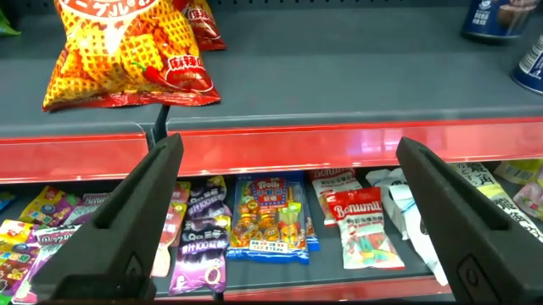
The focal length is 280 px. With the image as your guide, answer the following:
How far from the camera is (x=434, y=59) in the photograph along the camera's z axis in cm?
33.2

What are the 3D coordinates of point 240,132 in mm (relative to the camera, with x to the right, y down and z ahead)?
(-25, -20, 230)

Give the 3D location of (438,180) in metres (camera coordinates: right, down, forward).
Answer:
(0.057, 0.008, 0.095)

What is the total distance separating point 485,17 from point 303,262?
0.48 meters

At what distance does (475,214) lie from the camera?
0.266 ft

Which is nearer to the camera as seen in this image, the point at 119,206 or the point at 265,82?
the point at 119,206

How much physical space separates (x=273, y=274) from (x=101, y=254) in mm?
514

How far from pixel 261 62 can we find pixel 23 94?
24.3 cm

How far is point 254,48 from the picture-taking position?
0.35 meters

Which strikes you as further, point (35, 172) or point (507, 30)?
point (507, 30)

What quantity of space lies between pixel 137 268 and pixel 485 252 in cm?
9.5

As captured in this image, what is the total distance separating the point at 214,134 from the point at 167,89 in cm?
6.6

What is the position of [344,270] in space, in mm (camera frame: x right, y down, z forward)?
(145, 225, 546)

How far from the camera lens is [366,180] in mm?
678

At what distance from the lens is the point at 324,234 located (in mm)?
595

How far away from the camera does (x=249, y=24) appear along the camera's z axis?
406mm

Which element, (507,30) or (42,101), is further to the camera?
(507,30)

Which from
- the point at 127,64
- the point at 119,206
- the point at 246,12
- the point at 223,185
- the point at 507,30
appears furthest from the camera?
the point at 223,185

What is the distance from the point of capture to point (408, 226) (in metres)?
0.57

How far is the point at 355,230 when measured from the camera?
589 mm

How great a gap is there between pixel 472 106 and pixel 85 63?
0.34 metres

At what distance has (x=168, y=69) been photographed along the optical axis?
0.23 metres

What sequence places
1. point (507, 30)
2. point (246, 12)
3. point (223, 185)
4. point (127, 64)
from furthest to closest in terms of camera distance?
point (223, 185) > point (246, 12) > point (507, 30) > point (127, 64)
